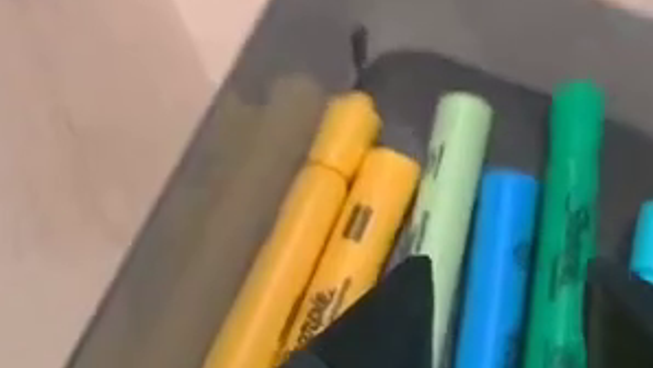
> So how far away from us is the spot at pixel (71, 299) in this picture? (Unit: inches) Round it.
It's 9 in away.
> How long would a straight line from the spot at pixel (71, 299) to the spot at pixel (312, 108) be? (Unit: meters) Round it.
About 0.09 m.
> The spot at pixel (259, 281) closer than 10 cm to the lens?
no
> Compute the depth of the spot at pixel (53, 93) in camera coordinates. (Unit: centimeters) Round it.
25 cm.
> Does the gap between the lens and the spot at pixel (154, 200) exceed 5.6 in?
yes
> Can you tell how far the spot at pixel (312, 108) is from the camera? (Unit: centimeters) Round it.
Roughly 23 cm.
